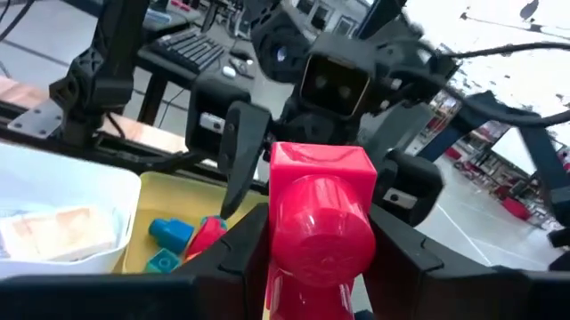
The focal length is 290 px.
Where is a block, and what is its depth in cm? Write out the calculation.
Pixel: (171, 231)
Edge pixels: (150, 225), (188, 241)
Apparent size = √((188 - 150)² + (241 - 225)²) = 41 px
Real size ≈ 5.9 cm
Distance from the camera = focal length × real size / apparent size = 290 × 5.9 / 41 = 41.7 cm
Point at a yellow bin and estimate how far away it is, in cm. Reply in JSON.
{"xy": [184, 199], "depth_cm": 49.4}
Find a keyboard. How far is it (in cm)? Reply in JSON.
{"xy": [187, 47], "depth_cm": 95.3}
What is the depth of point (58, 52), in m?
2.430
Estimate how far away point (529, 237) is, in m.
4.353
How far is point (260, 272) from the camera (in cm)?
7.9
